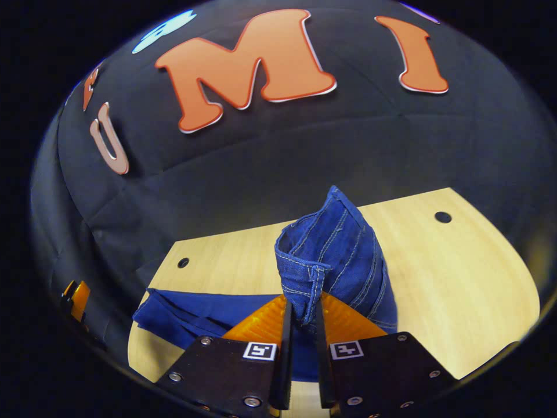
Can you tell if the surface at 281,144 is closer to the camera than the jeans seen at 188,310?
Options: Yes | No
No

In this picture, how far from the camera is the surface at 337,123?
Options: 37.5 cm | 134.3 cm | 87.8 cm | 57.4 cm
37.5 cm

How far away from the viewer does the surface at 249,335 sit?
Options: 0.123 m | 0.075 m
0.075 m

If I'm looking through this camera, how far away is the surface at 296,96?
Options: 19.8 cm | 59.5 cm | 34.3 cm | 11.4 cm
34.3 cm

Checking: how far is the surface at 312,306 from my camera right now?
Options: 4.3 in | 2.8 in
4.3 in

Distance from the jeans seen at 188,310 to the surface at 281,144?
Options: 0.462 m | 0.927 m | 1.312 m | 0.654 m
0.462 m

